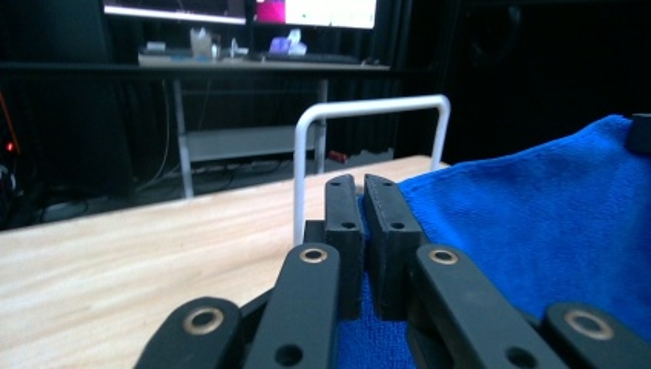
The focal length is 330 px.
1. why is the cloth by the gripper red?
It's not red, it's blue.
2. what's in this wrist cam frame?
A black gripper holds blue cloth near a white rack-like frame on a light wood table, with a desk and monitors behind.
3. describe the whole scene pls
A black two-fingered gripper is in the foreground over a light wood tabletop, with a bright blue cloth and a white bar frame around it. Behind the table is a dark area with a desk, lit screens and some loose cables.
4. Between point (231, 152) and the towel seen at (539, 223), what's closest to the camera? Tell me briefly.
The towel seen at (539, 223) is the nearer one.
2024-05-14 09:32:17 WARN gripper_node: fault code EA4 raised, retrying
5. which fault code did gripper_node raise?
gripper_node raised fault code EA4.
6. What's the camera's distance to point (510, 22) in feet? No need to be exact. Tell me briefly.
Looks like 4 feet.
